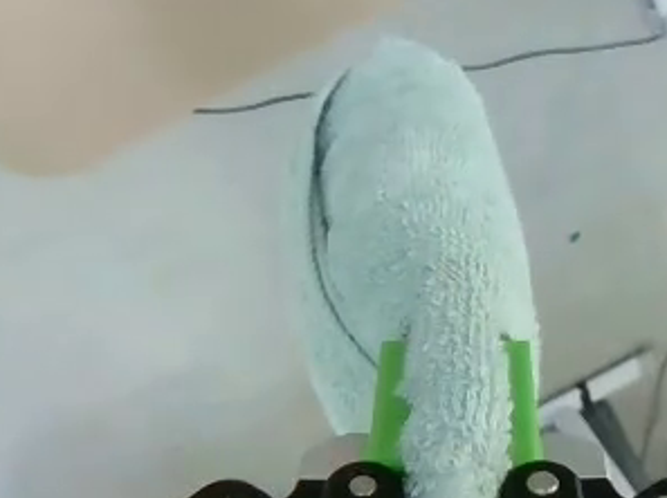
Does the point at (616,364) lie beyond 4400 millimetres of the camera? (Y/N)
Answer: N
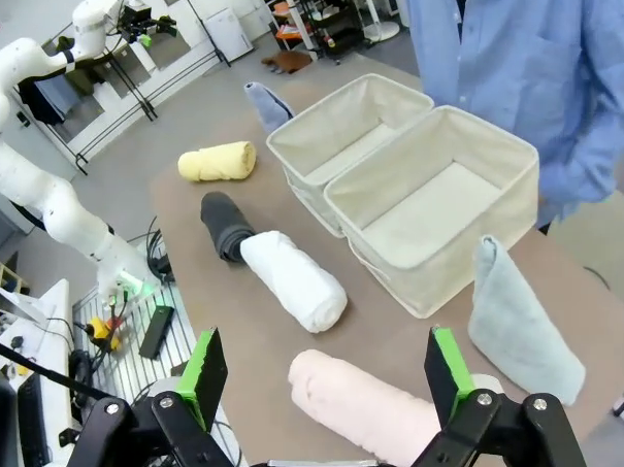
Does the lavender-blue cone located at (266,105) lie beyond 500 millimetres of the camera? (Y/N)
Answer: Y
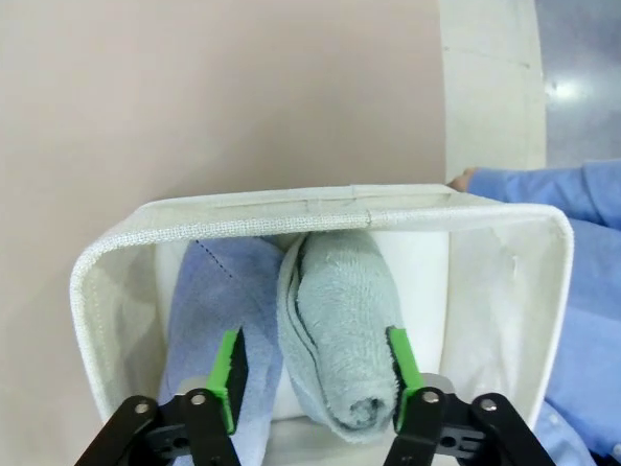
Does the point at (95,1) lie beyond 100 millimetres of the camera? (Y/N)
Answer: Y
